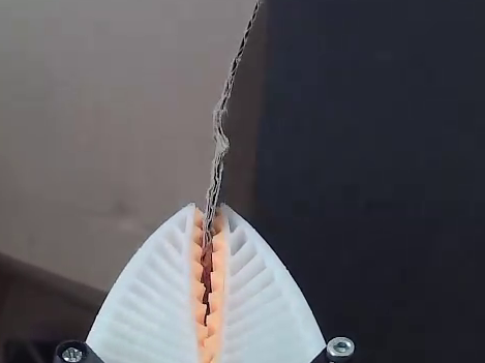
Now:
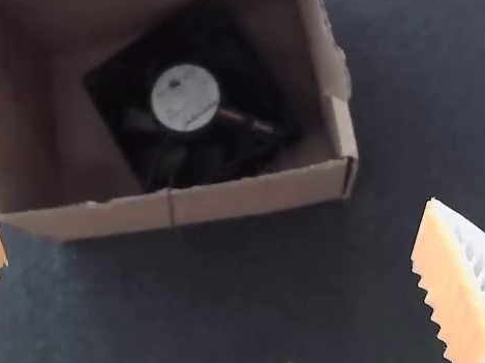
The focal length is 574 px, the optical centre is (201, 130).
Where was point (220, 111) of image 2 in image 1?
out of view
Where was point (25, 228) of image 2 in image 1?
out of view
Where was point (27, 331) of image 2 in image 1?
out of view
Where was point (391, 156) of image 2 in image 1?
out of view
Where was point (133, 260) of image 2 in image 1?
out of view
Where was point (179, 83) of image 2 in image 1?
out of view
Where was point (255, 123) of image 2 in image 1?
out of view
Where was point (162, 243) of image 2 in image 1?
out of view
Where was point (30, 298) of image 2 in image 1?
out of view
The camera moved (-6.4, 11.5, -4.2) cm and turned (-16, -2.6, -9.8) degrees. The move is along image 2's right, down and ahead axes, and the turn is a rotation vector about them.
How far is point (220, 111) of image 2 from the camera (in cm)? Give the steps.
Match in image 1: out of view, so can't triangulate
Estimated depth ~ 29.9 cm
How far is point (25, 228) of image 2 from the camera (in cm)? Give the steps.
Match in image 1: out of view, so can't triangulate
Estimated depth ~ 28.0 cm
